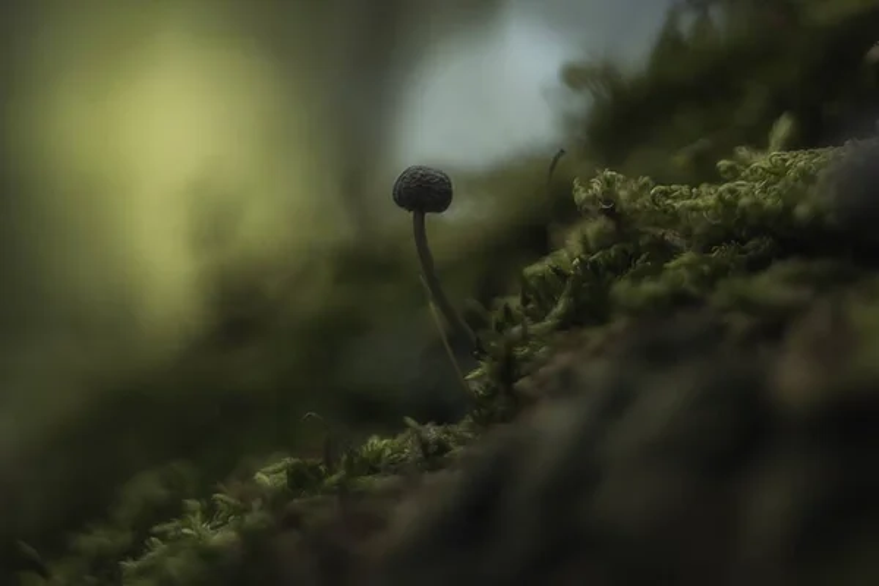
### gripper aperture needed for the small mushroom?
0.2 inches

### How far is the mushroom cap at x=424, y=189 from me, looking through this camera?
a. 6.0 inches
b. 9.8 inches
c. 3.7 inches
d. 2.3 inches
a

### What distance separates the mushroom stem at x=435, y=282 from the mushroom cap at x=424, y=189?
0.4 inches

### Along its longest axis, how long is the small mushroom?
0.8 inches

### Determine the length of the mushroom stem.
0.7 inches

